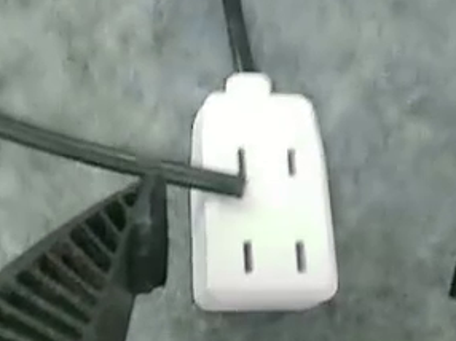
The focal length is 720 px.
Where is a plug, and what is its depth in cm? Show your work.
Pixel: (263, 246)
Edges: (260, 75), (265, 309)
Apparent size = √((265 − 260)² + (309 − 75)²) = 234 px
Real size ≈ 5.7 cm
Depth = focal length × real size / apparent size = 720 × 5.7 / 234 = 17.5 cm
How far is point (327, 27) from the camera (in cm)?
20.2
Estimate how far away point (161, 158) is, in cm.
18.0
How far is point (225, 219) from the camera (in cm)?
16.1
